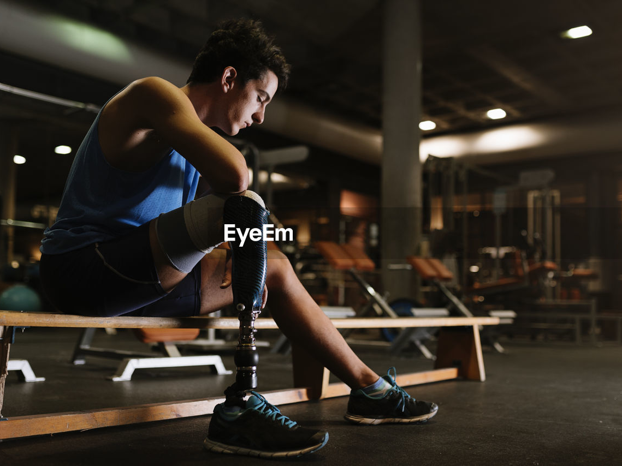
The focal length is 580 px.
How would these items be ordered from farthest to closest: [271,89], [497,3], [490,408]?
[497,3], [490,408], [271,89]

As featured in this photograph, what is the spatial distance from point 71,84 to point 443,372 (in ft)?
18.0

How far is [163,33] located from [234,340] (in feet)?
11.8

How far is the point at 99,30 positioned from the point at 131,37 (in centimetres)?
70

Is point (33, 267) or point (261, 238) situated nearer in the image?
point (261, 238)

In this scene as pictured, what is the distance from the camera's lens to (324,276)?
662cm

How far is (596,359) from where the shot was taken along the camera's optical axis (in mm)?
4019

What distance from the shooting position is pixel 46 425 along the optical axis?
4.23 ft

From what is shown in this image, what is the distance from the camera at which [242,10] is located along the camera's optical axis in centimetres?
597

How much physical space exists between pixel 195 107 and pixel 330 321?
0.61 metres

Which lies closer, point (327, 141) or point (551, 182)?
point (327, 141)

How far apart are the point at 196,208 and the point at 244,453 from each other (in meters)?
0.49

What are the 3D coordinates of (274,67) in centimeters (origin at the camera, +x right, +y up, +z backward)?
(-8, 38, -134)

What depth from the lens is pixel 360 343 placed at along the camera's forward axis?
460 cm

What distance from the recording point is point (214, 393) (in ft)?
7.00

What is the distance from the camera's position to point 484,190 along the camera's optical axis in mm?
10594

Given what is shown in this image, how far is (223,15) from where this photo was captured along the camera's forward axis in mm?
5990

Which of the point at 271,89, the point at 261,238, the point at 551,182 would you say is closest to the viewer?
the point at 261,238

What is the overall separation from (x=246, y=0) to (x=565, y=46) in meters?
3.86

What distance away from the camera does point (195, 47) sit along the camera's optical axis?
686 centimetres

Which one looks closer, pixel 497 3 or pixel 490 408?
pixel 490 408

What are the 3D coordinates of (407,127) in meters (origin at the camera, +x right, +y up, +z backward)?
(1.00, 1.10, -6.04)

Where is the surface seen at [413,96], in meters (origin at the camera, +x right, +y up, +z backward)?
(1.06, 1.43, -6.05)
